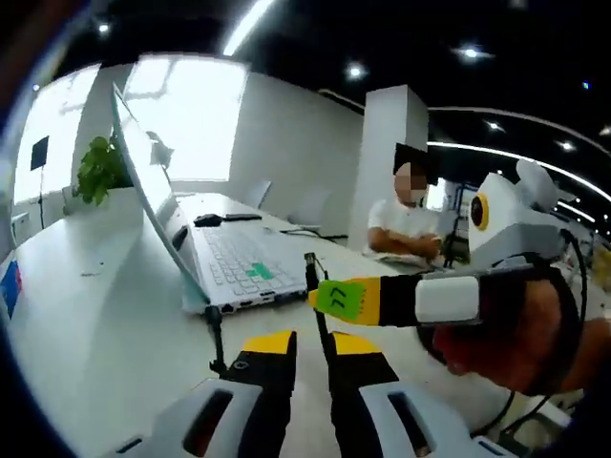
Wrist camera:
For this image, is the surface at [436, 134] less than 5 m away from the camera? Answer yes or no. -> Yes.
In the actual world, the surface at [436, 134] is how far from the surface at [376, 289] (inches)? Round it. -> A straight line from the surface at [436, 134] to the surface at [376, 289] would be 167 in long.
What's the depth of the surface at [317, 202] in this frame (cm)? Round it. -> The depth of the surface at [317, 202] is 169 cm.
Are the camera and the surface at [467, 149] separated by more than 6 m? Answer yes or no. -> No.
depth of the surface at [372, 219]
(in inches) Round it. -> The depth of the surface at [372, 219] is 46 in.
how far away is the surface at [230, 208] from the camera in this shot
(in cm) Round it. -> The camera is separated from the surface at [230, 208] by 101 cm.
